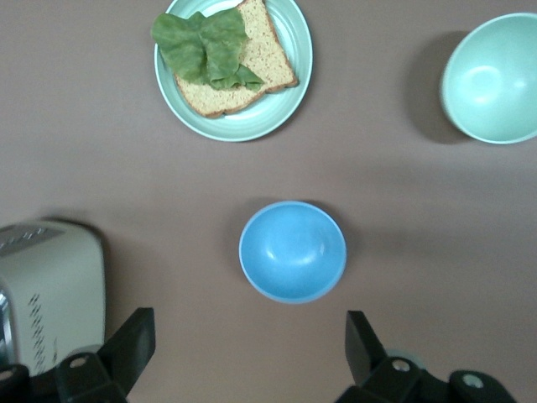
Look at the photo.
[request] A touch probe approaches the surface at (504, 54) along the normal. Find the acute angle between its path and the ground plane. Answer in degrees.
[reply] 55 deg.
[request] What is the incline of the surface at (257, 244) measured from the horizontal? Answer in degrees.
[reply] 39 deg.
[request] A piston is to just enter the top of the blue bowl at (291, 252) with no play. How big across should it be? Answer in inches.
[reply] 5.1 inches.
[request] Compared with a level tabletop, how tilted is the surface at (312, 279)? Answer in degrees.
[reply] 47 deg.
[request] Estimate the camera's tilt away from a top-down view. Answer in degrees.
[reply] 12 deg.
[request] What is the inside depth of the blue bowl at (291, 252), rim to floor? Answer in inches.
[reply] 1.5 inches.
